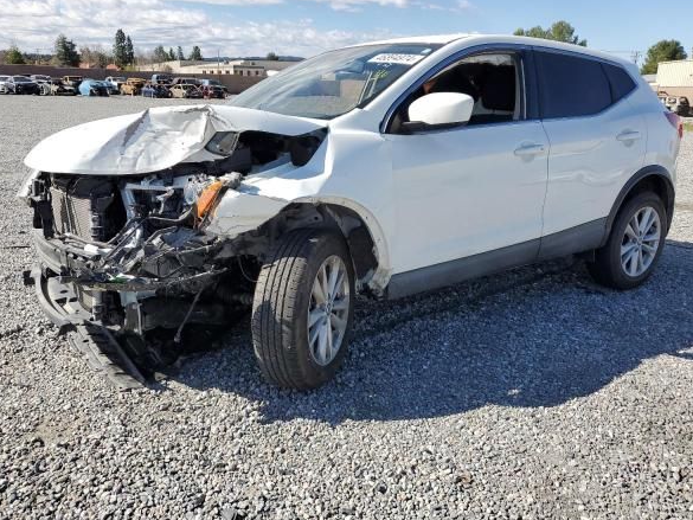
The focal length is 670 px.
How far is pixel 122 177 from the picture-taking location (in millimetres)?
3481

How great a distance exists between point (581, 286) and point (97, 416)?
401 cm

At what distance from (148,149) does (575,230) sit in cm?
322

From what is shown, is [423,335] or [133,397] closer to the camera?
[133,397]

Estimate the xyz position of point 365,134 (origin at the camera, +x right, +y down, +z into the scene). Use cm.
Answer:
(10, -69, 367)

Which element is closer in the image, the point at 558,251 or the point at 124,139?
the point at 124,139

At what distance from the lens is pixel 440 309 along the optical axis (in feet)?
16.0

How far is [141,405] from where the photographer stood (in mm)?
3430

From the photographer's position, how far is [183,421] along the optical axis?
130 inches

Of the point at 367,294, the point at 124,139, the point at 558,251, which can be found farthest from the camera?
the point at 558,251

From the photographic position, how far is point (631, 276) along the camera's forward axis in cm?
555

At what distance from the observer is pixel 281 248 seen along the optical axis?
3.43 m

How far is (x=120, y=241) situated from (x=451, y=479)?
6.23 ft

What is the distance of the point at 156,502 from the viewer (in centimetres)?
270

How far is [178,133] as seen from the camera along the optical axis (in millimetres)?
3418

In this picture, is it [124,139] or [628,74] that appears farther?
[628,74]

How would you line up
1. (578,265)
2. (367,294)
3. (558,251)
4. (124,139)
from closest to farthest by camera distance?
(124,139) < (367,294) < (558,251) < (578,265)

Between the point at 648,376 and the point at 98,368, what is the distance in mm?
3160

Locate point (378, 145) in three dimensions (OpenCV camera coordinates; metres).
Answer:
(0.18, -0.64, 3.69)

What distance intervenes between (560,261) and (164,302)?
4126mm

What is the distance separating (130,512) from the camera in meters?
2.64

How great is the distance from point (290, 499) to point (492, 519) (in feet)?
2.69

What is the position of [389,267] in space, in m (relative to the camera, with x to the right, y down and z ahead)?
(0.25, 0.04, 3.86)
